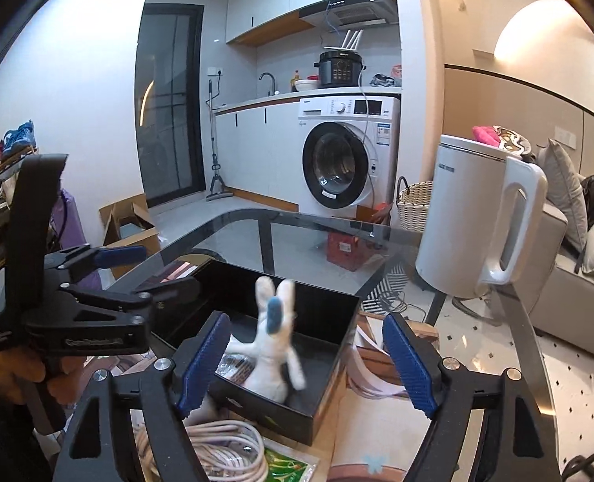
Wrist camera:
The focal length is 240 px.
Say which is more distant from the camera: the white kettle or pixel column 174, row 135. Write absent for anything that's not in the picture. pixel column 174, row 135
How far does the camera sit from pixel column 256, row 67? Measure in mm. 2121
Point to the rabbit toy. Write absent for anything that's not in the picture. column 274, row 347
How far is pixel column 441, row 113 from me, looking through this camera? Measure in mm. 1153
